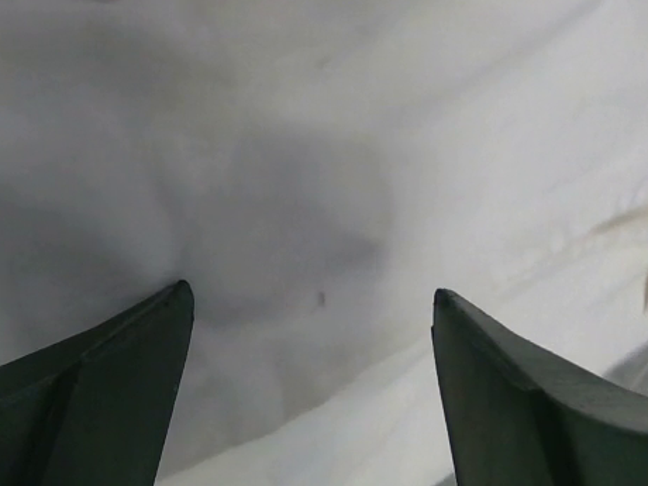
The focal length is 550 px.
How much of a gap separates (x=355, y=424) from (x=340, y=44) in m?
0.14

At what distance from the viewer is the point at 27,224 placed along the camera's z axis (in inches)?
4.83

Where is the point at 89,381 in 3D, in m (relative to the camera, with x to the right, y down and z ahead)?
(-0.039, 0.023, 0.092)

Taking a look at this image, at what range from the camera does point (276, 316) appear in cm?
17.0

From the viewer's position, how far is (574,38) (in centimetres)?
19.0

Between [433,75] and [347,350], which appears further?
[347,350]

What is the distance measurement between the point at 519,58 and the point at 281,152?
0.09 metres

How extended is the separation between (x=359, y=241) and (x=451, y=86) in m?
0.06

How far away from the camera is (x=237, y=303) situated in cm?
16.1

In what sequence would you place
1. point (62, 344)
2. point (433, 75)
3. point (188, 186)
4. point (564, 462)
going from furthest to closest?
point (433, 75) > point (188, 186) > point (62, 344) > point (564, 462)

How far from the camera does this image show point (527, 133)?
0.20 m

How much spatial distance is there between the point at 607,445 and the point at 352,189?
120mm

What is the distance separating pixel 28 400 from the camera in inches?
2.94

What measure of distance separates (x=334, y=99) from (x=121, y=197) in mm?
62

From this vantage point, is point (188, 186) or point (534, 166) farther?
point (534, 166)

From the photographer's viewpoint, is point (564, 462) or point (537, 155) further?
point (537, 155)

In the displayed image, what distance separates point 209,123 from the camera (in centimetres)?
13.6

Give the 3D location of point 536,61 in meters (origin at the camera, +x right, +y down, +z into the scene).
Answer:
(0.072, -0.062, 0.185)

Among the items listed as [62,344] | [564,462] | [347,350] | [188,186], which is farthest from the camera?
[347,350]

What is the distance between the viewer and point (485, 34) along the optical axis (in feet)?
0.56

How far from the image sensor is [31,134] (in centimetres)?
11.7

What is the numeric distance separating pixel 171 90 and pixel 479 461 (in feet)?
0.34

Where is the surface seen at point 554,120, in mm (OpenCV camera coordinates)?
(83, -44, 197)
